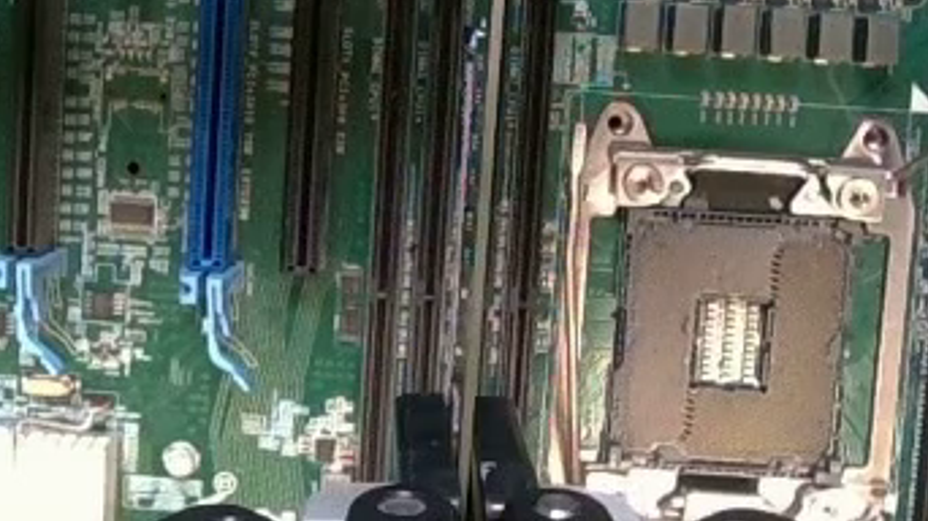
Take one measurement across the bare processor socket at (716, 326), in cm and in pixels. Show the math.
Physical size ≈ 7.6 cm
Edges: (565, 314), (903, 341)
Size in pixels = sqrt((903 - 565)^2 + (341 - 314)^2) = 339 px
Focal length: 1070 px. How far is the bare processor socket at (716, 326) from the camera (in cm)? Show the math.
Distance from the camera = focal length * physical size / size in pixels = 1070 * 7.6 / 339 = 24.0 cm
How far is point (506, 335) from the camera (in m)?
0.238
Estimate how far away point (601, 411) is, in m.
0.239
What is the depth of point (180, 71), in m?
0.240
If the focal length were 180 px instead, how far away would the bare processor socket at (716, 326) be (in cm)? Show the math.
Distance from the camera = focal length * physical size / size in pixels = 180 * 7.6 / 339 = 4.0 cm
